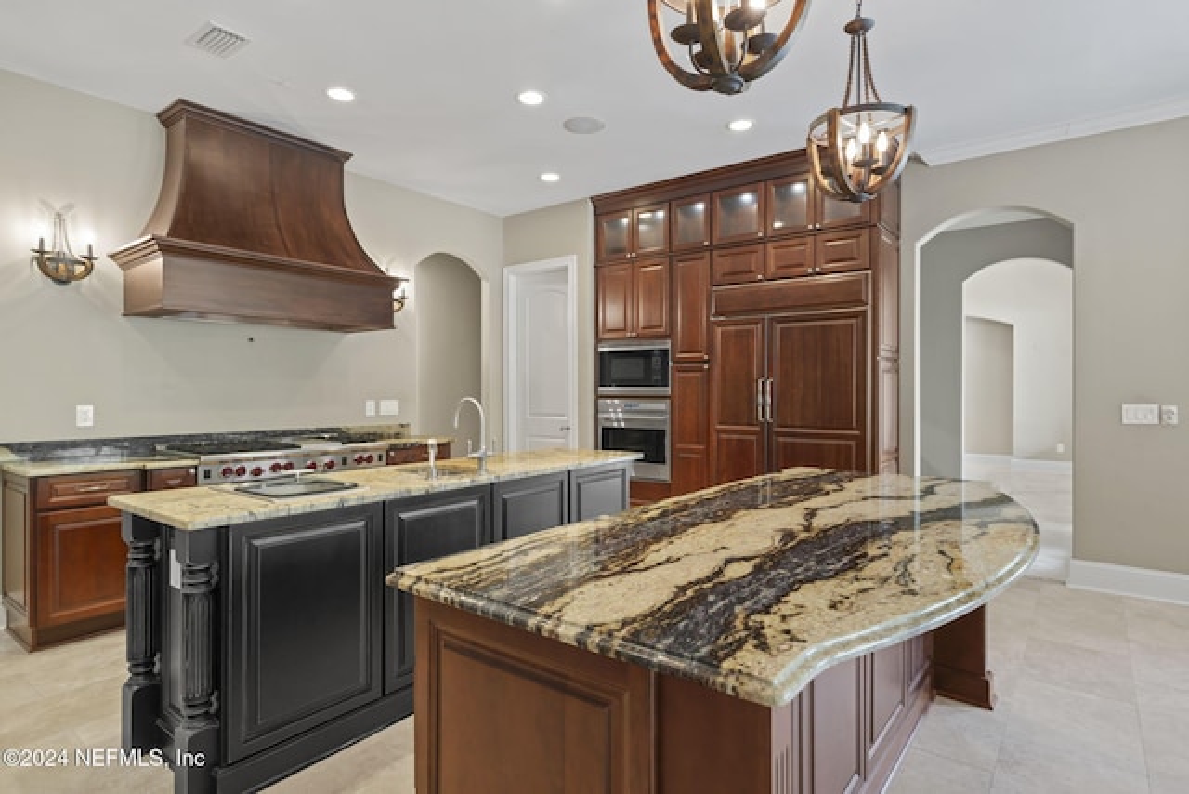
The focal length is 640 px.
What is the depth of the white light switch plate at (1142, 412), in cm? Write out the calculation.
Edges: (1121, 414), (1160, 414)
True size ≈ 23.9 cm
Size in pixels = 1160 - 1121 = 39 px
Distance = focal length · true size / size in pixels = 640 · 23.9 / 39 = 392.2 cm
